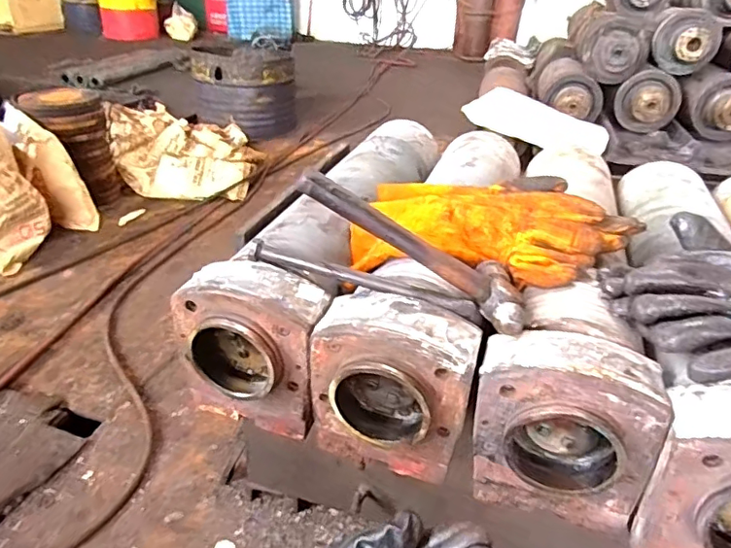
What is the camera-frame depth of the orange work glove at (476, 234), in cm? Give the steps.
Edges: (370, 202), (638, 232)
Real span across the view ≈ 32.9 cm
Span in the image = √((638 − 370)² + (232 − 202)²) = 270 px
Focal length ≈ 540 px
Depth = focal length × real span / span in the image = 540 × 32.9 / 270 = 65.8 cm
